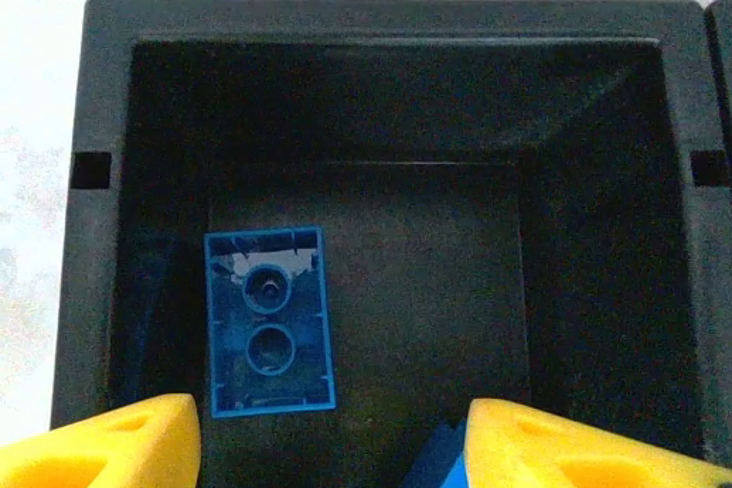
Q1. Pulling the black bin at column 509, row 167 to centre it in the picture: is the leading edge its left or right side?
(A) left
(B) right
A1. (A)

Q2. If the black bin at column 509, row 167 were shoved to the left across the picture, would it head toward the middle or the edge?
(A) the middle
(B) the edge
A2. (A)

